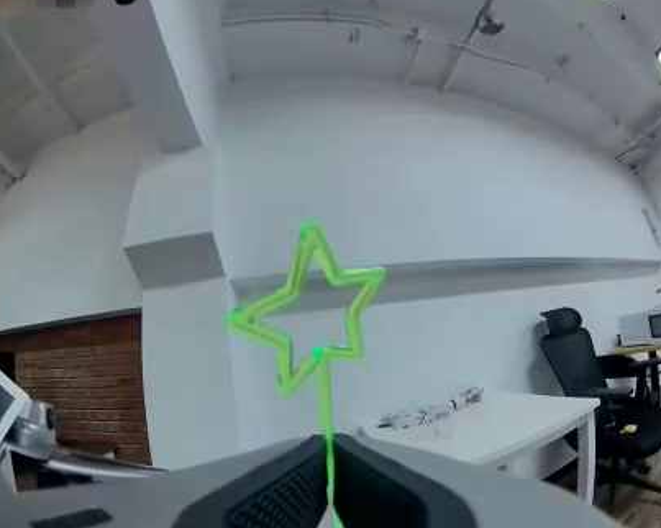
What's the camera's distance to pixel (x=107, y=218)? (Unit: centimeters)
116.7 cm
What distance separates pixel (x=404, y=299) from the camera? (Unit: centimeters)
129.6 cm
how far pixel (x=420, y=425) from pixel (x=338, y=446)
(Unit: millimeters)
1031 mm
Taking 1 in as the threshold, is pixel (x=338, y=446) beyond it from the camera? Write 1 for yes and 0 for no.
1
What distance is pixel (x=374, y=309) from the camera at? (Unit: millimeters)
1255 mm
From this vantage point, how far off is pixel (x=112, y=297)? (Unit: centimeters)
100.5 cm
